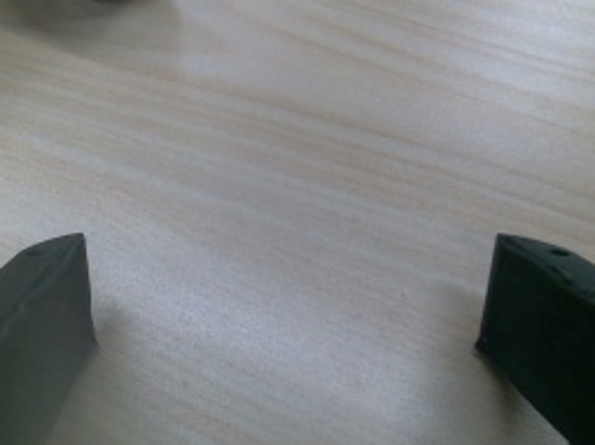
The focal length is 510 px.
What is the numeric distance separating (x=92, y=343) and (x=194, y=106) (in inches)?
2.69

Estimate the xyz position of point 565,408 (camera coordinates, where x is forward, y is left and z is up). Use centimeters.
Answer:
(7.6, -3.8, -2.7)

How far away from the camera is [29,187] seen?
12.0cm

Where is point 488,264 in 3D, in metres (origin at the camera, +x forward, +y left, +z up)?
(0.120, -0.043, -0.010)

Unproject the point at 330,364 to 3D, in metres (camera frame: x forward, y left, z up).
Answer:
(0.106, -0.006, -0.030)

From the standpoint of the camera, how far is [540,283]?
80mm

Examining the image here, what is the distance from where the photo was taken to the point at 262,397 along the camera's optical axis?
10.1 cm

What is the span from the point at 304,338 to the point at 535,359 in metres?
0.044

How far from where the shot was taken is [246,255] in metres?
0.116

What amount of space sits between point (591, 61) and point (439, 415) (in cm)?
11.2

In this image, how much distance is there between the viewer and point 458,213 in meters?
0.126

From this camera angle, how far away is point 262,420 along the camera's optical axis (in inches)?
3.91

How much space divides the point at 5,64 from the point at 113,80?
0.107ft

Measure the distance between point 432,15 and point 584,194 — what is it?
69 mm

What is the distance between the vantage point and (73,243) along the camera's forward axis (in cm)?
8.4

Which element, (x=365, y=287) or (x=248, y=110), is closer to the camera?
(x=365, y=287)

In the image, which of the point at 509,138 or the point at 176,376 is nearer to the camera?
the point at 176,376

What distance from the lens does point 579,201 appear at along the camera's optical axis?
0.130 metres

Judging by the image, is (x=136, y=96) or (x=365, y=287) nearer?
(x=365, y=287)

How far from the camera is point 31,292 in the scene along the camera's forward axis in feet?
0.221

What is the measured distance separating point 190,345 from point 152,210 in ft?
0.114
